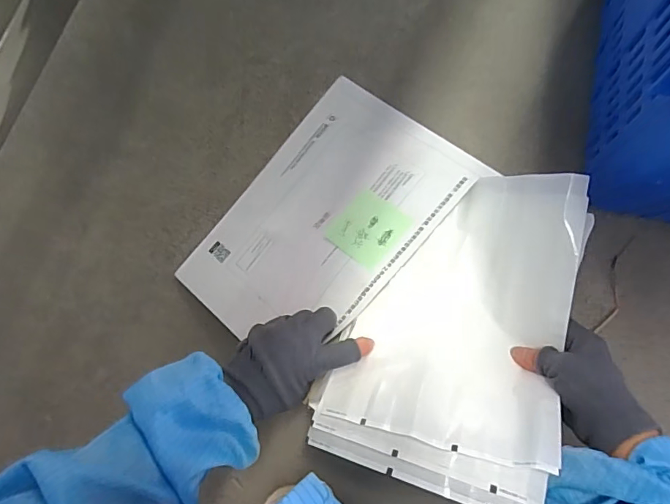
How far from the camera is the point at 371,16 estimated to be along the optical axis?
0.575 meters

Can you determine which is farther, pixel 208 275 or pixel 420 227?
pixel 208 275

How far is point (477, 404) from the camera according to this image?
40.3cm

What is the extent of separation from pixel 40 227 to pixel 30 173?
73mm

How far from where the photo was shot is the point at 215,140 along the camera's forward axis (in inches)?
22.99

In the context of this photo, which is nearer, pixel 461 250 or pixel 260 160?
pixel 461 250

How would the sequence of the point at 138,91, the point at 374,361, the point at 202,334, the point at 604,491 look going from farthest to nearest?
the point at 138,91 > the point at 202,334 > the point at 374,361 > the point at 604,491

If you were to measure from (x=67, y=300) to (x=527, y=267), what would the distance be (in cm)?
55.0

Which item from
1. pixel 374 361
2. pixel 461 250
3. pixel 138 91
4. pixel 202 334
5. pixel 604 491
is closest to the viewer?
pixel 604 491

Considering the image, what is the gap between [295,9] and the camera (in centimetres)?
59.2

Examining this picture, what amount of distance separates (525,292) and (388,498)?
27.8cm

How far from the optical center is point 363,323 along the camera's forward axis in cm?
48.4

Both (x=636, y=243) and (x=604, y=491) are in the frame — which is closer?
(x=604, y=491)

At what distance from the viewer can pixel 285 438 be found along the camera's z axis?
0.537m

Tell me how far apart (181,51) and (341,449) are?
1.717 feet

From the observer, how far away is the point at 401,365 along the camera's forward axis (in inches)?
16.78

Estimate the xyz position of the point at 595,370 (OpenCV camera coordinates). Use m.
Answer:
(0.219, 0.100, 0.381)

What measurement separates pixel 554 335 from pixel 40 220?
24.46 inches

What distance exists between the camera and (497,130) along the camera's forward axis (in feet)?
1.791

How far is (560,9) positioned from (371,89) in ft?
0.817

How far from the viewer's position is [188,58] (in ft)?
1.947

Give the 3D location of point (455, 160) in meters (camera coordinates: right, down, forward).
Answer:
(0.133, -0.102, 0.500)

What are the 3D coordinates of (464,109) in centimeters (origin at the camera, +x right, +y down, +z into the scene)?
(15.9, -17.4, 55.3)
